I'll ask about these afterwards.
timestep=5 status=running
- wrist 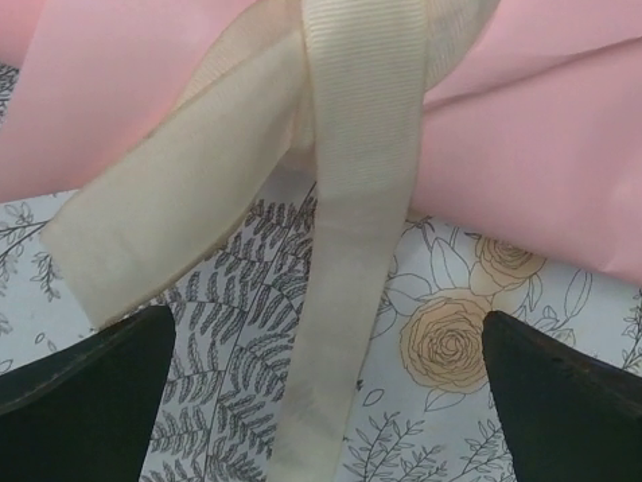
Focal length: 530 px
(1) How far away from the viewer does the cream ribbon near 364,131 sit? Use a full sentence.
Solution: The cream ribbon near 364,131 has a depth from the camera of 4.6 inches.
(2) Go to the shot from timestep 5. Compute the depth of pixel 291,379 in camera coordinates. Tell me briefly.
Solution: The photo places pixel 291,379 at a depth of 7.6 inches.
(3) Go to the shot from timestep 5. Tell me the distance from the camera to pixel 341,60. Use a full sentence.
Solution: The estimated depth of pixel 341,60 from the camera is 4.1 inches.
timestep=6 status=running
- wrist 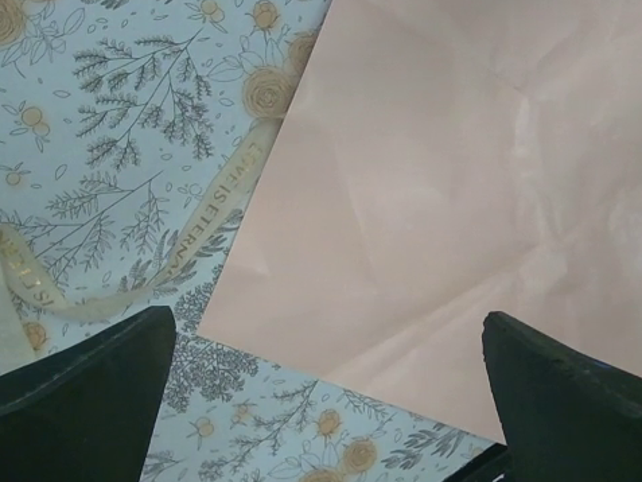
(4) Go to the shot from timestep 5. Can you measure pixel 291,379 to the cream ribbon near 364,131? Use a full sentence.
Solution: The distance from pixel 291,379 to the cream ribbon near 364,131 is 4.2 inches.
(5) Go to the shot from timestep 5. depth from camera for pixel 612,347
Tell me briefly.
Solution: Pixel 612,347 has a depth from the camera of 7.6 inches.
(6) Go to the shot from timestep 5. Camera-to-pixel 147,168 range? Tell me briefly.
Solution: Pixel 147,168 sits 4.0 inches from the camera.
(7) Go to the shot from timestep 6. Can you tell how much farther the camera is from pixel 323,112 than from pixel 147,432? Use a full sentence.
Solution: Behind pixel 147,432, at a greater camera distance, sits pixel 323,112, by 10.2 inches.
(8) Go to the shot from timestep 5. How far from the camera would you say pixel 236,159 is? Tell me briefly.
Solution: The distance from the camera to pixel 236,159 is 4.1 inches.
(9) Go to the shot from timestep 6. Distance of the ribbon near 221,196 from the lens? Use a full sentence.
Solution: Seen from the camera, the ribbon near 221,196 lies at a depth of 14.7 inches.
